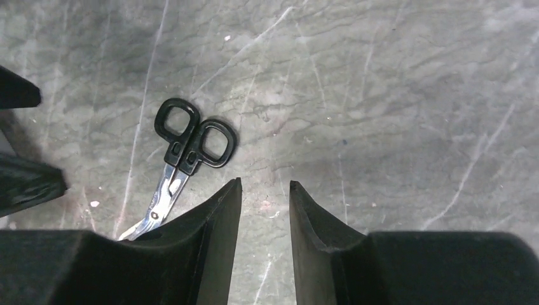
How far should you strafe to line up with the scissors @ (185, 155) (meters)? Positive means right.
-0.059
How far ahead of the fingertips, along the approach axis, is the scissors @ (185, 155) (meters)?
0.045
